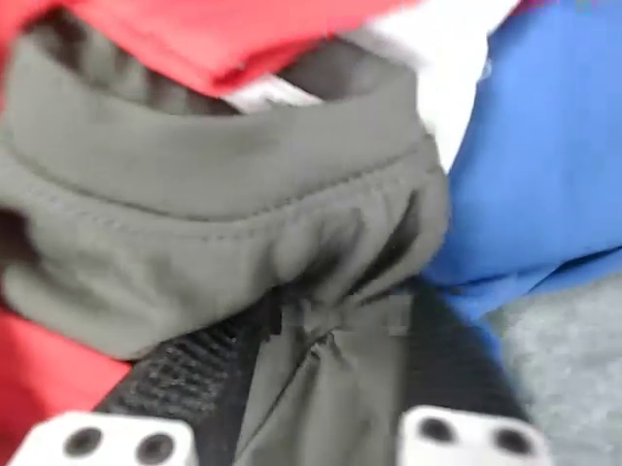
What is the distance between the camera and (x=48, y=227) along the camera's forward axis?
0.10 m

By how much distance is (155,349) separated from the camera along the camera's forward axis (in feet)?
0.32

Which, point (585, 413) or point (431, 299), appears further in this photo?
point (585, 413)

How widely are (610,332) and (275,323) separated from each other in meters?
0.12

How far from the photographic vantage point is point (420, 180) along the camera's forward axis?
10.3 cm

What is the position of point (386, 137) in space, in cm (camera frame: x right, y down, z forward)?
(1.8, -2.0, 9.9)

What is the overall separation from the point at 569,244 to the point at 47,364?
0.486 feet

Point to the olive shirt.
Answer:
(224, 193)

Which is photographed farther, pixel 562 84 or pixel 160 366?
pixel 562 84

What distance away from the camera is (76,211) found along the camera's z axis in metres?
0.10

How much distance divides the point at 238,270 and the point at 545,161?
89 mm

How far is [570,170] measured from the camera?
0.406 ft

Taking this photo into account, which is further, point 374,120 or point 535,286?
point 535,286

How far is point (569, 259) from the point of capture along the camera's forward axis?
140mm

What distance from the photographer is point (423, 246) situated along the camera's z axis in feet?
0.37

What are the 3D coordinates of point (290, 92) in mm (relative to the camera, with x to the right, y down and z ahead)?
(-3, -30, 99)

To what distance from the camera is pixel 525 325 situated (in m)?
0.16

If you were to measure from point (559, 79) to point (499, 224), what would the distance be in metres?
0.04
